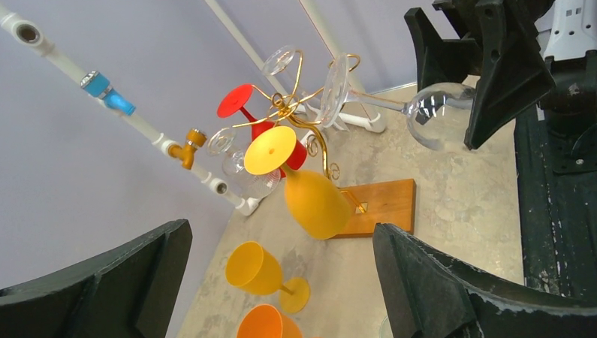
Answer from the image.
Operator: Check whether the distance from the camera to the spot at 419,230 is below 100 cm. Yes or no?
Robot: yes
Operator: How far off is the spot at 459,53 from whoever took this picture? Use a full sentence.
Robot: From the viewpoint of this photo, the spot at 459,53 is 33.6 cm away.
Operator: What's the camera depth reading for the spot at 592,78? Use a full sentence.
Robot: The spot at 592,78 is at a depth of 45.1 cm.
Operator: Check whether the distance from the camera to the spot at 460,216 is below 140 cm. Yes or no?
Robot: yes
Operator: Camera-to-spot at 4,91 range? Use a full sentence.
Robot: The camera is separated from the spot at 4,91 by 56.6 cm.
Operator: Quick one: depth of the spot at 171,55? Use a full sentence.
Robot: The range from the camera to the spot at 171,55 is 83.6 cm.
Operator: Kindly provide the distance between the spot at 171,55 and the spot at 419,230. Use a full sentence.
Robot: As the crow flies, the spot at 171,55 to the spot at 419,230 is 72.8 cm.
